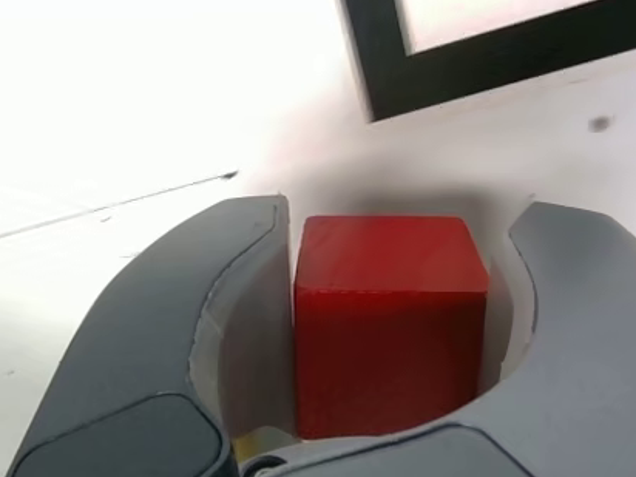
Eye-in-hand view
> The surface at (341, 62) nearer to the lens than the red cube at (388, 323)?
No.
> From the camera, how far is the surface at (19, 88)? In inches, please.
8.0
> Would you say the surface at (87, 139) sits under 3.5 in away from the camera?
No.
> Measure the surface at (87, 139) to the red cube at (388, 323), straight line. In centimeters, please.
14.1
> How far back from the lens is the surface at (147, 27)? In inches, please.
7.7
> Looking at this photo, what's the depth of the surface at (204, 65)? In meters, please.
0.199
